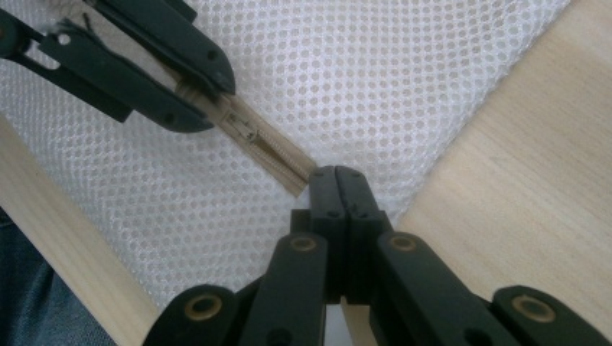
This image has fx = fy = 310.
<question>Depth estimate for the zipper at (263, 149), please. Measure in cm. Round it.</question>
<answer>11cm.</answer>
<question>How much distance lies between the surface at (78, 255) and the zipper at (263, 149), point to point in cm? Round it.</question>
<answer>9cm.</answer>
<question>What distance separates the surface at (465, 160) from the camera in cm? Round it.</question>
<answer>11cm.</answer>
